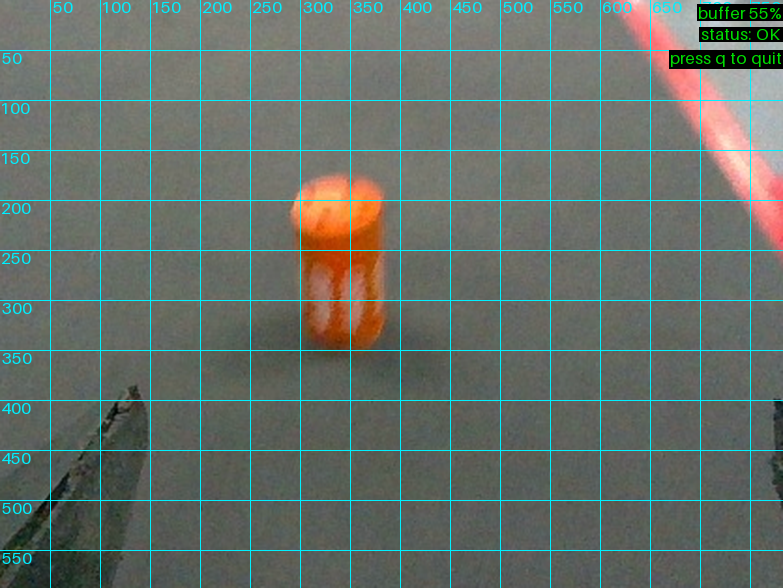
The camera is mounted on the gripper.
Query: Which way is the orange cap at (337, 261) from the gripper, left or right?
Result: left
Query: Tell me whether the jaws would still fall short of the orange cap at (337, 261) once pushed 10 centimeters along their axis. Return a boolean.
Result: True
